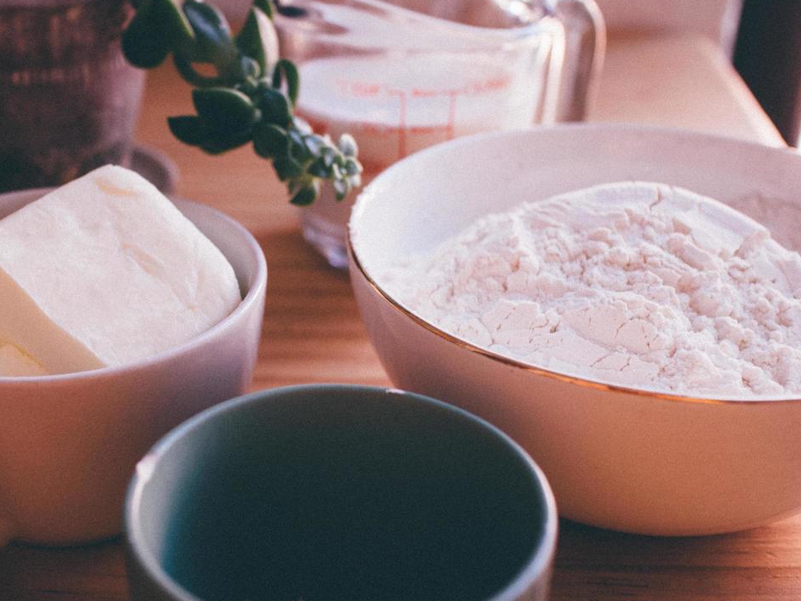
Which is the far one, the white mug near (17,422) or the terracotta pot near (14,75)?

the terracotta pot

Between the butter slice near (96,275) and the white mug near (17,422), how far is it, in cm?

5.0 cm

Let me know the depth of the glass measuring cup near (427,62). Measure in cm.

53.2 cm

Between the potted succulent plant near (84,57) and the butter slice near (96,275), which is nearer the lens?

the butter slice

